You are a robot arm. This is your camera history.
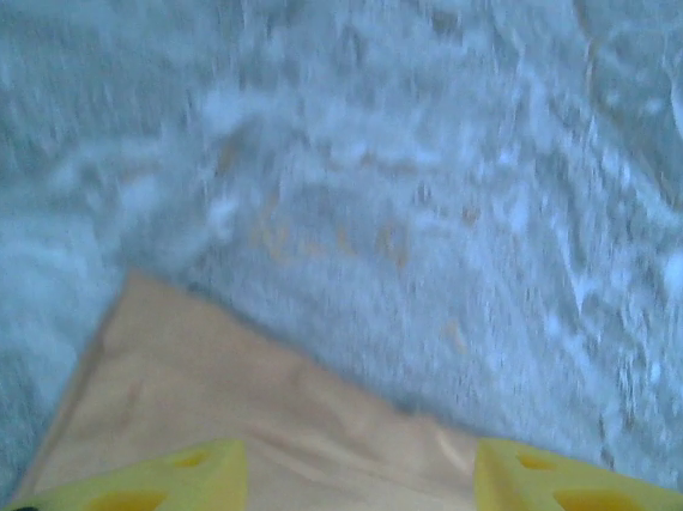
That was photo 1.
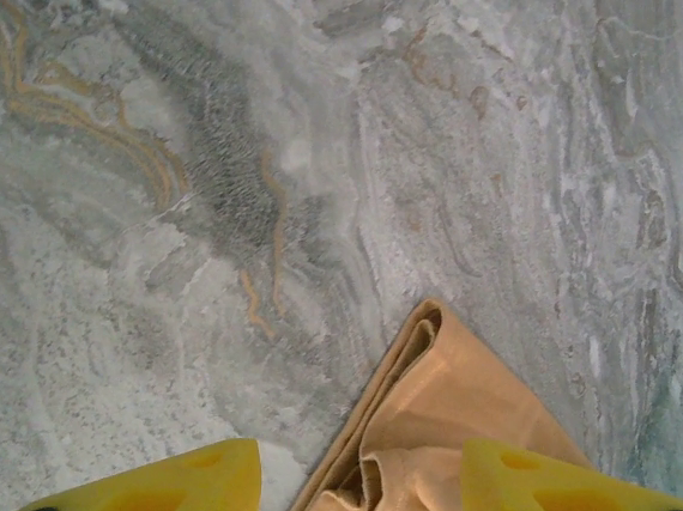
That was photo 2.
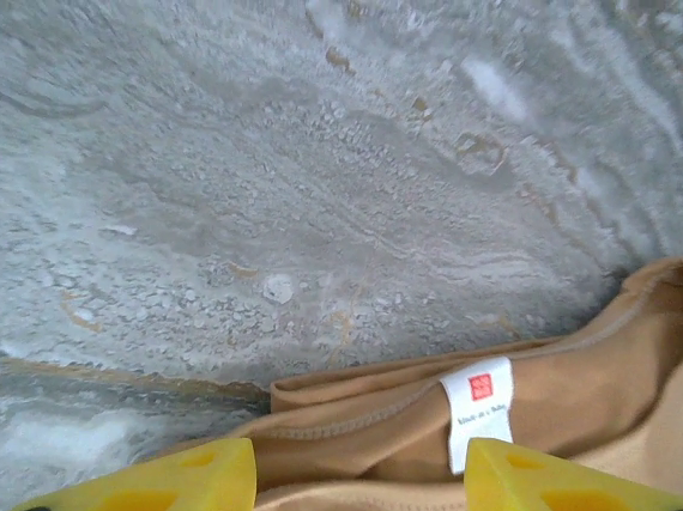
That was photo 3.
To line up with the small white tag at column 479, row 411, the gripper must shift right.
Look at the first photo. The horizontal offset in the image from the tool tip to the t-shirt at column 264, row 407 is 3 cm to the left.
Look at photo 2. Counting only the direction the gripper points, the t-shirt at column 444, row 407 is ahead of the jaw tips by 11 cm.
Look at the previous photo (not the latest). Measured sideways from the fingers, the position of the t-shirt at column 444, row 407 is 4 cm to the right.
